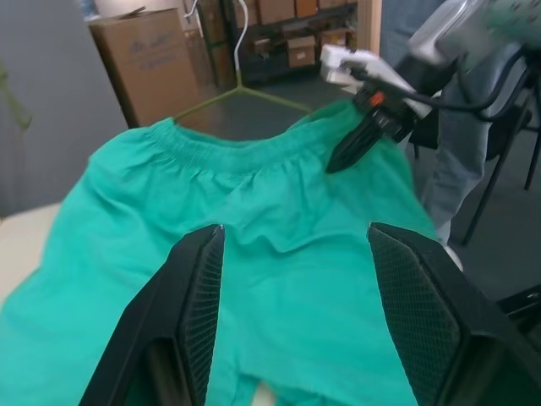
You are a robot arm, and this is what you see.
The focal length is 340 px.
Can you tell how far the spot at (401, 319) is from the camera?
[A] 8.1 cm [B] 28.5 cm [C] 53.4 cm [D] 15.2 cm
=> A
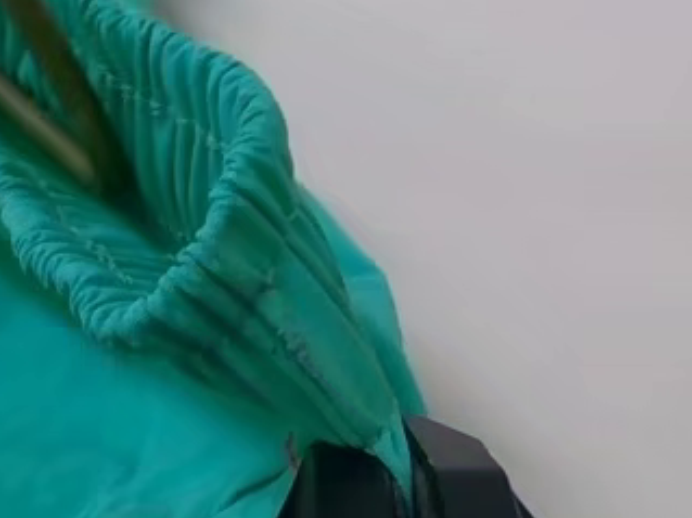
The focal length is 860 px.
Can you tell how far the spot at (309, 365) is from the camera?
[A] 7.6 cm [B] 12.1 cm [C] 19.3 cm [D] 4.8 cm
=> A
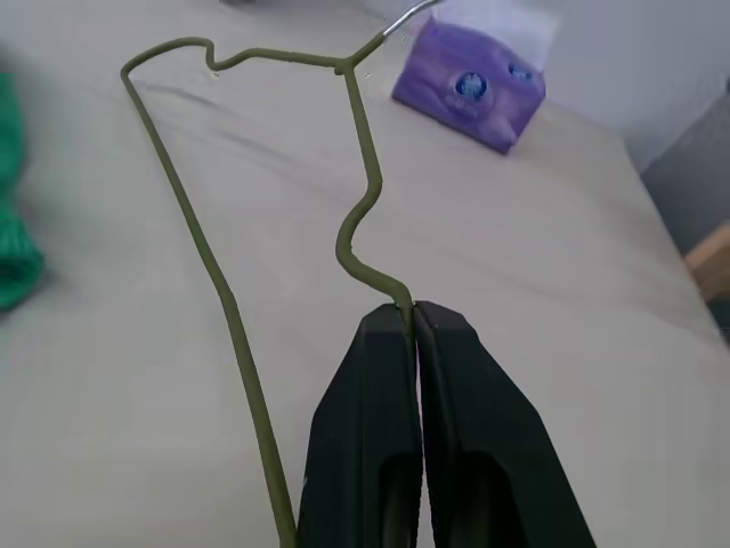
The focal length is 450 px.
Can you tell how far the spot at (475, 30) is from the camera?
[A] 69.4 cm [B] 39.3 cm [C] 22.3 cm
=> B
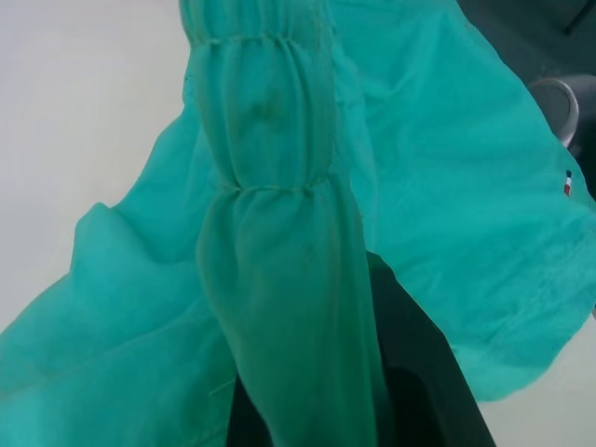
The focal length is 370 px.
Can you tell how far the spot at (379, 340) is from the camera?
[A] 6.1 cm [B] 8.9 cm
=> A
